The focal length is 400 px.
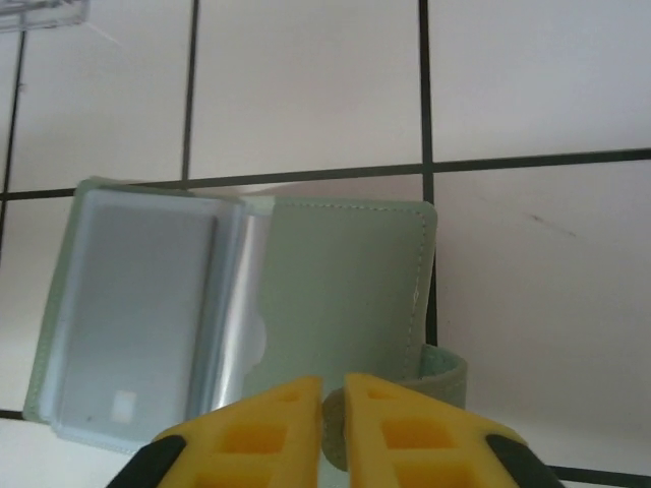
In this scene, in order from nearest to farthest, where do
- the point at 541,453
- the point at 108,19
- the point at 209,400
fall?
the point at 541,453 → the point at 209,400 → the point at 108,19

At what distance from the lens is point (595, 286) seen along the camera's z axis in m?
0.13

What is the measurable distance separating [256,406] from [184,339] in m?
0.08

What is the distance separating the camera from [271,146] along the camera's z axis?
0.16 metres

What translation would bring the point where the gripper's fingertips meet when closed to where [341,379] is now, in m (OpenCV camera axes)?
(0.003, 0.004, 0.026)

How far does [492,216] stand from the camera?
137 mm

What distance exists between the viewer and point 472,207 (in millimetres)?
139

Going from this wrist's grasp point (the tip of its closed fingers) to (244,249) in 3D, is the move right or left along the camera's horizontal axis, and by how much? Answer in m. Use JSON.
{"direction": "left", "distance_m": 0.032}

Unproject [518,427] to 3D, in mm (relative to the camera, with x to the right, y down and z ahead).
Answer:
(62, 57, 127)

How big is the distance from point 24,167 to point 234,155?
112 mm

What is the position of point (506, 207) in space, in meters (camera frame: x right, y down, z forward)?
(0.062, -0.014, 0.137)

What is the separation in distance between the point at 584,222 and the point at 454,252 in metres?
0.04

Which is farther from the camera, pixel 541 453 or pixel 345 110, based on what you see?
pixel 345 110

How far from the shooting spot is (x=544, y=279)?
0.13m

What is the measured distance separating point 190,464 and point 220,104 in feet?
0.48

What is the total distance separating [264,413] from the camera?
7.2 centimetres

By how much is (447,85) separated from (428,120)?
15mm

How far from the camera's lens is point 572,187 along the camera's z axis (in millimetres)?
132

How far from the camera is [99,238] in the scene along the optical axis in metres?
0.16

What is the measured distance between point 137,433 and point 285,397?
0.10 metres

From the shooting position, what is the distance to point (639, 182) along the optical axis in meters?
0.13

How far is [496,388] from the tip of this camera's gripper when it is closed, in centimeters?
6.6

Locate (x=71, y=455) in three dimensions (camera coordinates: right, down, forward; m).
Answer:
(-0.106, 0.087, 0.166)

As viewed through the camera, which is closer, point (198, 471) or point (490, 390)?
point (198, 471)

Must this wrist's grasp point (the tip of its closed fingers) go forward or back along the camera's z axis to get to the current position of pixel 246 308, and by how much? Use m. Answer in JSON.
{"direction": "forward", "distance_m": 0.051}

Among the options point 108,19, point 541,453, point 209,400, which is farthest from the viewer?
point 108,19
